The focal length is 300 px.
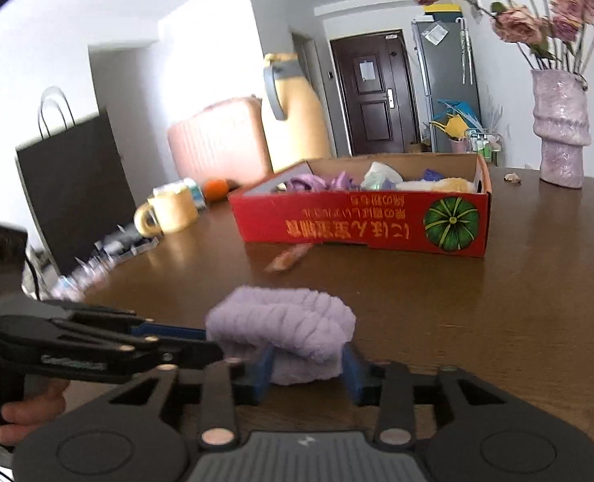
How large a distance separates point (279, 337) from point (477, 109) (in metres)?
3.21

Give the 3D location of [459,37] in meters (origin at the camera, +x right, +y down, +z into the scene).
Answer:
(1.540, -2.065, 2.150)

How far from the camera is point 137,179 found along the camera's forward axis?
407.7cm

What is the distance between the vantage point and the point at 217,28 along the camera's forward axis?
101.64 inches

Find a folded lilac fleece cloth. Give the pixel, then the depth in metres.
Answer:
[281,334], 0.165 metres

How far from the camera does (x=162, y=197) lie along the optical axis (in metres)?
0.57

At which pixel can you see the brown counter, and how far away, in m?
(511, 308), 0.198 m

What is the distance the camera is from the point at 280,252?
0.38 meters

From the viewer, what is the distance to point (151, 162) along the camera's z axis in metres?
3.80

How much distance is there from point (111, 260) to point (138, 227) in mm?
91

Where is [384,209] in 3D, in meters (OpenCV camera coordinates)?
(0.090, -0.034, 0.306)

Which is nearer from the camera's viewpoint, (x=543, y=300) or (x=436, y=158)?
(x=543, y=300)

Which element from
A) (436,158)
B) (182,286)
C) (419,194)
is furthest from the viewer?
(436,158)

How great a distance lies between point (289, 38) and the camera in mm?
3096

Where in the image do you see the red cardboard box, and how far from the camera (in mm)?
[359,223], 331 mm

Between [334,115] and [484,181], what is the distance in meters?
4.57

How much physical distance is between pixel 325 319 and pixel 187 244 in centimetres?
39.1

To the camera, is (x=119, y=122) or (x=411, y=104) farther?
(x=411, y=104)

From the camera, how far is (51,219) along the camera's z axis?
1.649ft

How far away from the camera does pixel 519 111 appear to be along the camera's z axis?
1.21 meters
